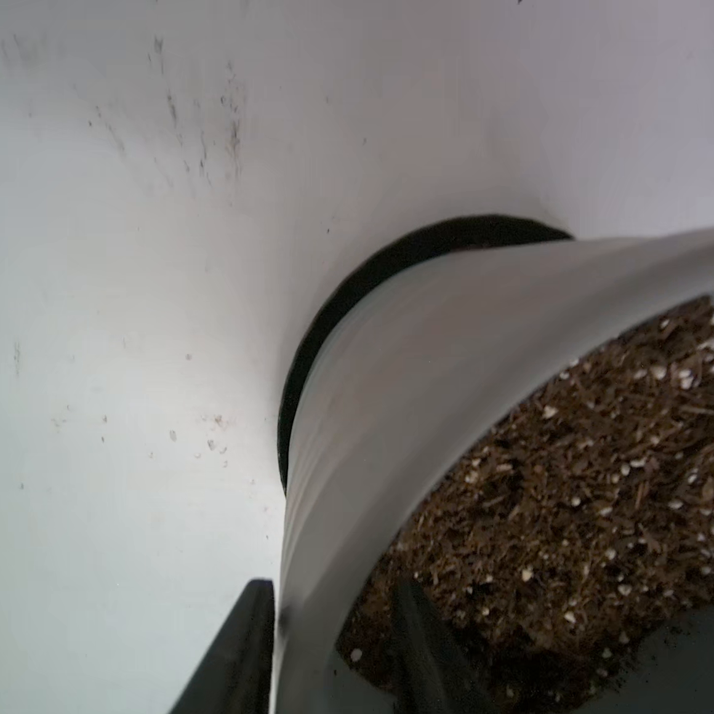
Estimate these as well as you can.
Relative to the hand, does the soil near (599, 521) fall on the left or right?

right

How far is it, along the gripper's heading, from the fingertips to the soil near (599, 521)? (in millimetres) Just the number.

54

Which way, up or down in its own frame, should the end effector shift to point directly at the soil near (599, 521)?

down

